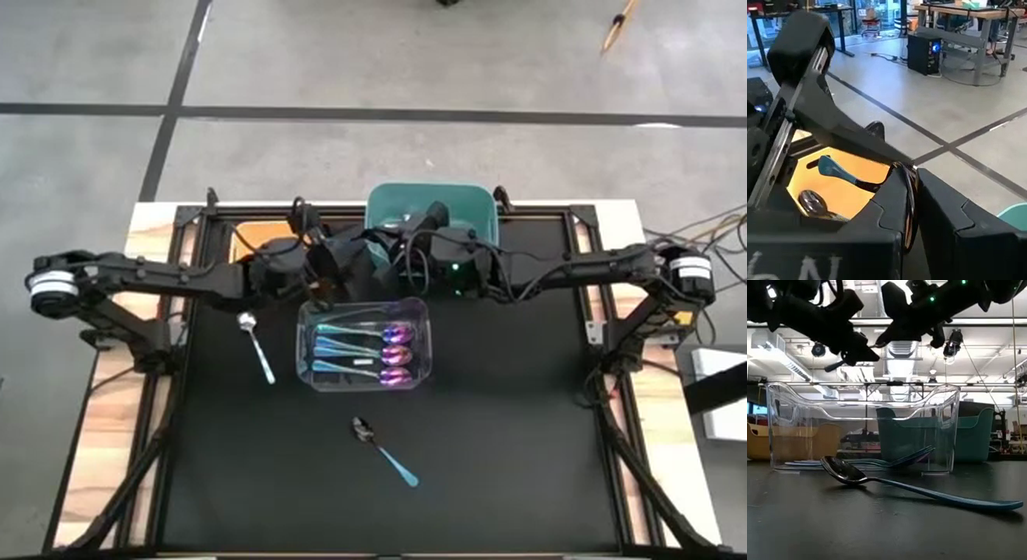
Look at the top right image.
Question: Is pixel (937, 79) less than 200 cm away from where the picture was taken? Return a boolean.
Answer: False

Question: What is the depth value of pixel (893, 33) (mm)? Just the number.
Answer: 5116

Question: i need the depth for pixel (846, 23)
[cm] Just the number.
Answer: 474.7

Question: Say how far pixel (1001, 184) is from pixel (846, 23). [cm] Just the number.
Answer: 424.8

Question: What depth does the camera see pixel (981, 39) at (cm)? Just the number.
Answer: 289.0

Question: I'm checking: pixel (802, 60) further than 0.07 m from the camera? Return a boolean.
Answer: True

